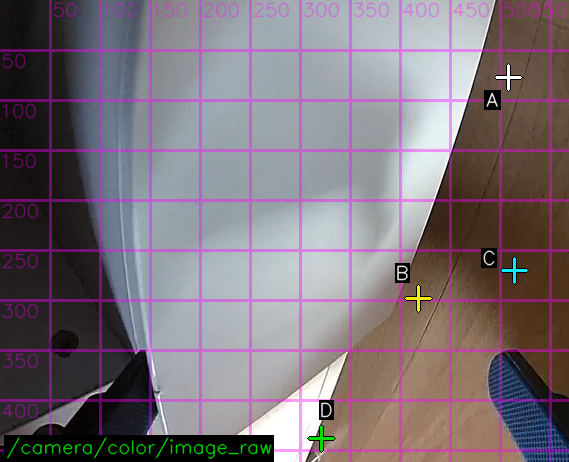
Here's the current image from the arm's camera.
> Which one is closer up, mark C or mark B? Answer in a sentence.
Mark C sits closer.
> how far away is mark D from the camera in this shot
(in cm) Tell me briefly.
53.2 cm or so.
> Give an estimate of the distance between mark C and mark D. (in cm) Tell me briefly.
About 41.7 cm, straight-line.
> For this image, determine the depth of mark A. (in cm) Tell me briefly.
About 22.9 cm.
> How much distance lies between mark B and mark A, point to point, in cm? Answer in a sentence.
The distance is about 21.6 cm.
